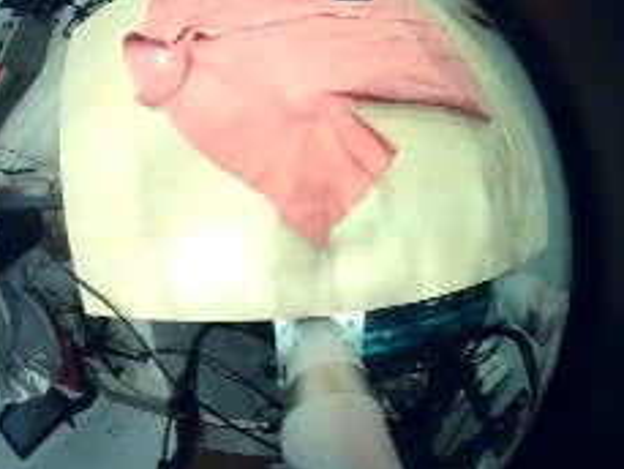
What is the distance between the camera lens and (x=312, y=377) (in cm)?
17.7

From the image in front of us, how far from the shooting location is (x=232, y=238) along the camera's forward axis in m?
0.242

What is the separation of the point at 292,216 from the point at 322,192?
0.045 metres

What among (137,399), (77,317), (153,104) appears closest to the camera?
(153,104)

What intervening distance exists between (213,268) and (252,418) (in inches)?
21.67

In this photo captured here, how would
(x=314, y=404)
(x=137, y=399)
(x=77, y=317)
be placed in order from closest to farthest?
(x=314, y=404), (x=77, y=317), (x=137, y=399)

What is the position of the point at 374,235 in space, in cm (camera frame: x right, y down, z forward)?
(7.8, 0.1, 27.1)

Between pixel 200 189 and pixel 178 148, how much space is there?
2.66 inches

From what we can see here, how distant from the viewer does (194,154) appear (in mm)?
225

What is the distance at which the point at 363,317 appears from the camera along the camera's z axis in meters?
0.318

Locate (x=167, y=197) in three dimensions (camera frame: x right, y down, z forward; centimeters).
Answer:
(-18.4, -5.5, 22.2)

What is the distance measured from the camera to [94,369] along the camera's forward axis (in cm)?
76.5

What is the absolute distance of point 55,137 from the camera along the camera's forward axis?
2.098ft

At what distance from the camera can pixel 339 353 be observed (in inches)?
8.46

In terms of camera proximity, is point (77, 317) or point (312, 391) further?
point (77, 317)

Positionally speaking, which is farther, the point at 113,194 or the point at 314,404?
the point at 113,194

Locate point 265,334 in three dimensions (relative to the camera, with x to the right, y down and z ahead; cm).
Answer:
(-8.6, 21.7, 41.5)

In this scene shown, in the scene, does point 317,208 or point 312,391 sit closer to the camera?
point 312,391

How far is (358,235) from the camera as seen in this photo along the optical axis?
0.267 metres

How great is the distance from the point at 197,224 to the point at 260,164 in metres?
0.111

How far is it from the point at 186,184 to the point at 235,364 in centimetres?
45.6

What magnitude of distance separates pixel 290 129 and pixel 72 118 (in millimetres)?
413

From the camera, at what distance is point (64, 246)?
0.691 metres
